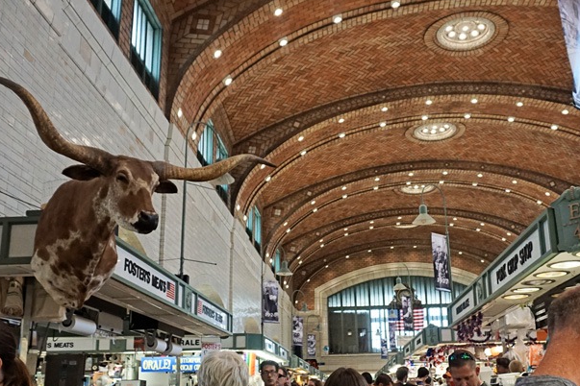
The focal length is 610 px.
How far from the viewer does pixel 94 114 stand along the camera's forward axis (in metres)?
8.30

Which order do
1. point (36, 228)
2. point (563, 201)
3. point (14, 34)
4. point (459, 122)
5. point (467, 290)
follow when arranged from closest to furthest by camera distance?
point (36, 228) < point (563, 201) < point (14, 34) < point (467, 290) < point (459, 122)

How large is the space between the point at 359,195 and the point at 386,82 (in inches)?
419

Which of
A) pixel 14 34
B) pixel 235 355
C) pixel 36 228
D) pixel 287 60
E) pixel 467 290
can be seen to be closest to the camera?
pixel 235 355

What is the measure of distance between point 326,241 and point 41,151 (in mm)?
27154

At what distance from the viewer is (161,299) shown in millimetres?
5886

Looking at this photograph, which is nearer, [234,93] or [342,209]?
[234,93]

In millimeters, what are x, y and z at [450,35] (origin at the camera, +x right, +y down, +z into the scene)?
(3930, -3857, 14801)

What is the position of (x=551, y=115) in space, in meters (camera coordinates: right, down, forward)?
(7.67, -2.27, 17.55)

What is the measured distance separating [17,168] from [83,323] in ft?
5.88

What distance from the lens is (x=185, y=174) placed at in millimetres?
3767

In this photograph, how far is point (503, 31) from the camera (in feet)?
47.7

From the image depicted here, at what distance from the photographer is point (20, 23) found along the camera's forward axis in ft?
21.2

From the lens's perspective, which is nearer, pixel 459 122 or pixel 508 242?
pixel 459 122

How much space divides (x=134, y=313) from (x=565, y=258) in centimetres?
490

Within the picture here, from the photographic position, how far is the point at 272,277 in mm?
26099

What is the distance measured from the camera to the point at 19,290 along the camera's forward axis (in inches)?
172

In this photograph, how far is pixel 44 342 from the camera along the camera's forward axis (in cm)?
563

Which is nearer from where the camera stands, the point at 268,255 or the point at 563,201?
the point at 563,201

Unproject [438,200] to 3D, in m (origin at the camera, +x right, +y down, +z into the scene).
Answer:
(7.01, 0.35, 28.42)

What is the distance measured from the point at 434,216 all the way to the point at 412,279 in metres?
11.9

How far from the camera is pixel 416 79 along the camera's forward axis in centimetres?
1700

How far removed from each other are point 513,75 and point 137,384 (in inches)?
507
